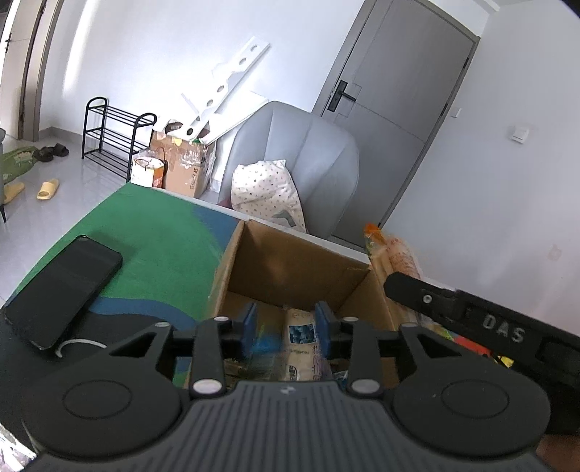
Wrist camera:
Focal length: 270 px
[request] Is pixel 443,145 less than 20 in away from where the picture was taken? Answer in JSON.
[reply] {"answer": false}
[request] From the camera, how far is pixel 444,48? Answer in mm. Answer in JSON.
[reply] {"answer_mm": 1283}
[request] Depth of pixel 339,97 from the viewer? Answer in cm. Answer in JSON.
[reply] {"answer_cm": 158.7}
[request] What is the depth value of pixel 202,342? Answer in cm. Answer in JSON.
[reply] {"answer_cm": 8.3}
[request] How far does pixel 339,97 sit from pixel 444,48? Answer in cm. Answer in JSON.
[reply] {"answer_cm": 92.4}
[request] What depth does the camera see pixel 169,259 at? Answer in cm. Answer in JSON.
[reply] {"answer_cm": 32.1}
